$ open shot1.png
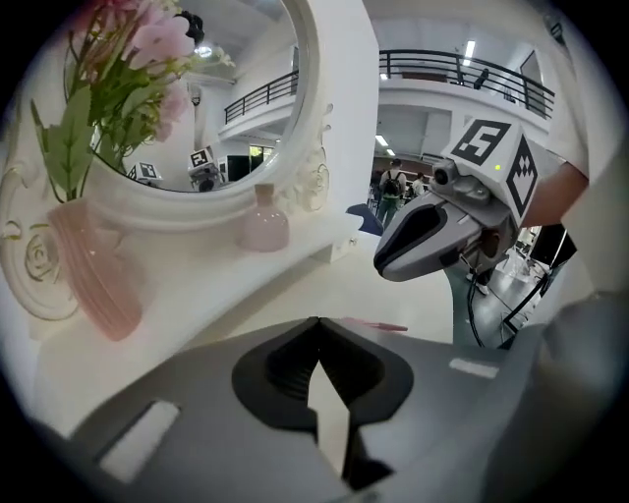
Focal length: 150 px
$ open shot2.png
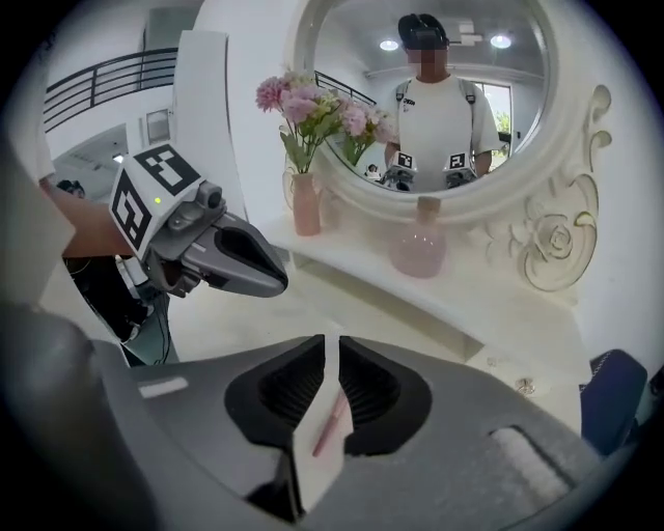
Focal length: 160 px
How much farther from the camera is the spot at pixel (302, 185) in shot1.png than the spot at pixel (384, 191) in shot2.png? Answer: 3.7 inches
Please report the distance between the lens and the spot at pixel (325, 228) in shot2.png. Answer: About 14.5 inches
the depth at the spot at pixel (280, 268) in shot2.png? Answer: About 6.8 inches
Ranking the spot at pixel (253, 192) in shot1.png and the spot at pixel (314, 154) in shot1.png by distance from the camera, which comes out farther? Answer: The spot at pixel (314, 154) in shot1.png
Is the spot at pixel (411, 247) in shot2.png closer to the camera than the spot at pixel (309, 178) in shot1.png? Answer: Yes
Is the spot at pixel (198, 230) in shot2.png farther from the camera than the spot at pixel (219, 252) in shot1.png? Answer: No
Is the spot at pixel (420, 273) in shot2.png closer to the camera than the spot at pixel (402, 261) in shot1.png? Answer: No
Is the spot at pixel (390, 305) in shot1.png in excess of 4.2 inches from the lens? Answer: Yes
